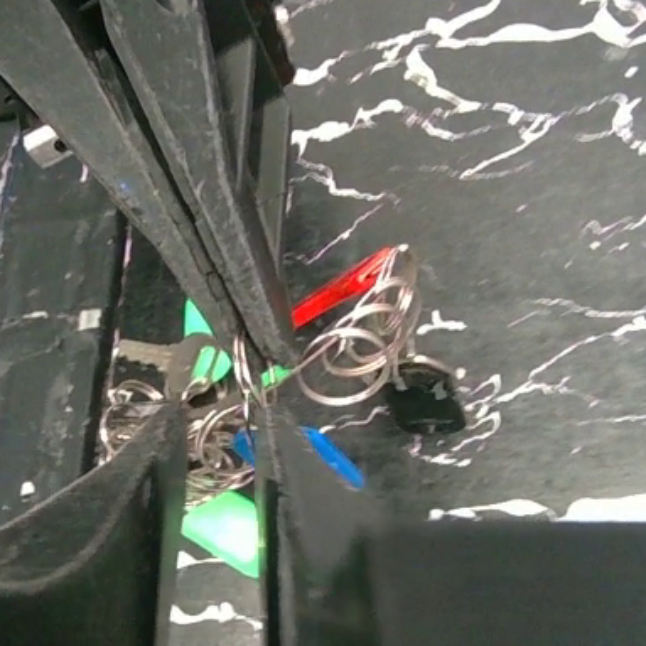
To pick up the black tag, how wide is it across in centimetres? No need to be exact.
2 centimetres
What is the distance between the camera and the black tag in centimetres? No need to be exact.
25 centimetres
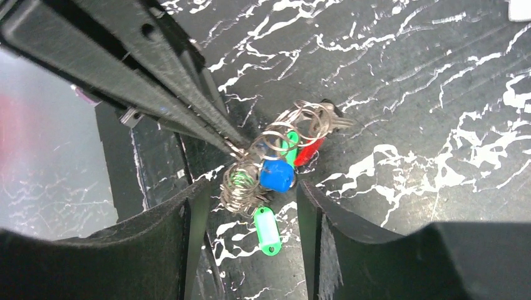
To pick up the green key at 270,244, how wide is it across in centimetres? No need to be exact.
2 centimetres
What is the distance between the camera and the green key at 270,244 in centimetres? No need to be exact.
27 centimetres
